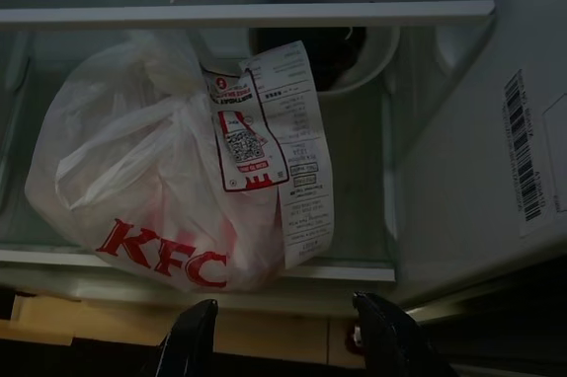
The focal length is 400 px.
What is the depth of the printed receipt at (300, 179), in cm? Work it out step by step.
Physical size ≈ 17.9 cm
Opposite edges: (271, 49), (317, 254)
Size in pixels = √((317 − 271)² + (254 − 49)²) = 210 px
Depth = focal length × physical size / size in pixels = 400 × 17.9 / 210 = 34.1 cm
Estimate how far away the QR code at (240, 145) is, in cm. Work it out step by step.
Physical size ≈ 2.5 cm
Opposite edges: (229, 149), (259, 141)
Size in pixels = √((259 − 229)² + (149 − 141)²) = 31 px
Depth = focal length × physical size / size in pixels = 400 × 2.5 / 31 = 32.3 cm
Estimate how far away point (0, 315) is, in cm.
75.3
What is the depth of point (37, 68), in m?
0.50
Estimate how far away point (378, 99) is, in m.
0.44
